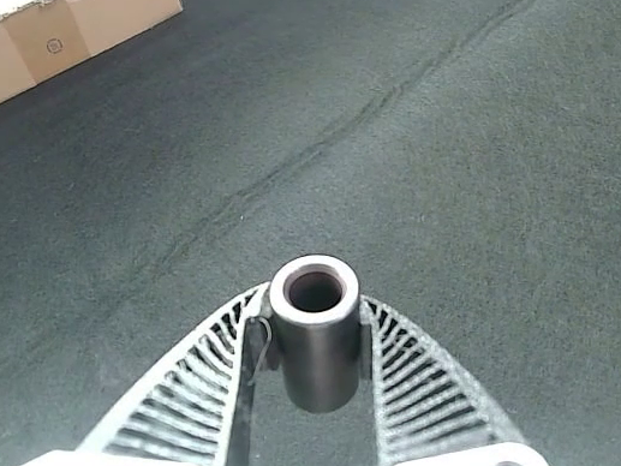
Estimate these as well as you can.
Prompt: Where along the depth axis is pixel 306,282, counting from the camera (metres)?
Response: Around 0.128 metres.

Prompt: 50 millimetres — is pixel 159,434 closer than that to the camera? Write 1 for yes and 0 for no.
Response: 0

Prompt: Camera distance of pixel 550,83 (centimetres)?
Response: Close to 33.6 centimetres.

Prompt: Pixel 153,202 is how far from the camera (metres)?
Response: The depth is 0.309 metres.

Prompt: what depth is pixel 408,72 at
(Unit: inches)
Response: 14.0 inches.

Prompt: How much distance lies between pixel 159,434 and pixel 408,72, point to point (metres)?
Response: Around 0.315 metres.

